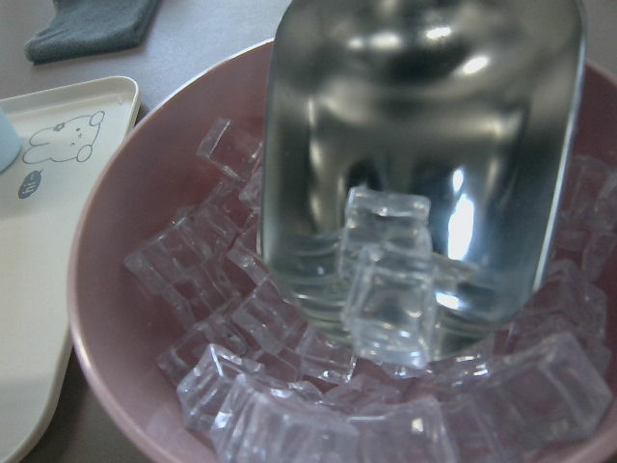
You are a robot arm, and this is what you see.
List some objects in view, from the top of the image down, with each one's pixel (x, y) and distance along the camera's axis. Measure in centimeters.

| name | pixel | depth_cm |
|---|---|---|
| gray cloth | [77, 28] | 47.1 |
| white tray | [68, 134] | 37.1 |
| clear ice cube | [216, 136] | 21.9 |
| light blue cup | [10, 140] | 35.8 |
| clear ice cube | [356, 204] | 15.1 |
| clear ice cube | [600, 246] | 16.1 |
| clear ice cube | [565, 290] | 15.3 |
| clear ice cube | [389, 314] | 13.5 |
| pink bowl | [119, 332] | 16.5 |
| clear ice cube | [257, 422] | 12.8 |

